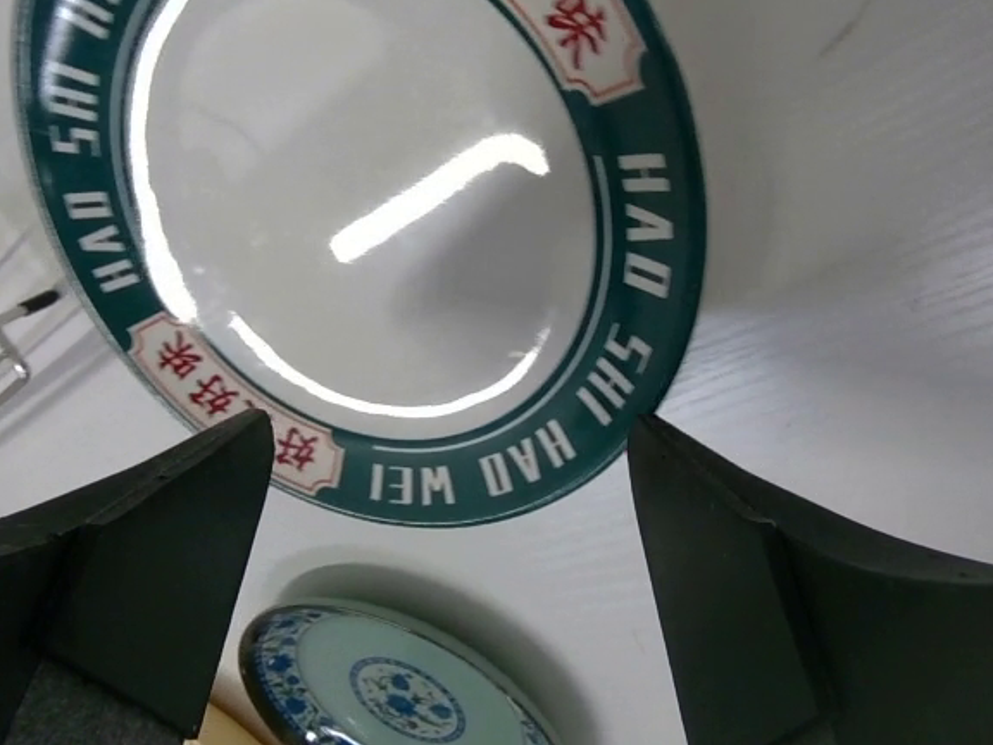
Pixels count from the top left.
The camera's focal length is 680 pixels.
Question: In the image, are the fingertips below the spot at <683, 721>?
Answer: No.

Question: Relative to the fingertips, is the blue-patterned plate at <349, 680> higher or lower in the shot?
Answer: Lower.

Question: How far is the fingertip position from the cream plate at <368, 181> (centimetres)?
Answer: Around 7 centimetres.

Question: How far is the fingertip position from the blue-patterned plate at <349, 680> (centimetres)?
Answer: Around 20 centimetres.

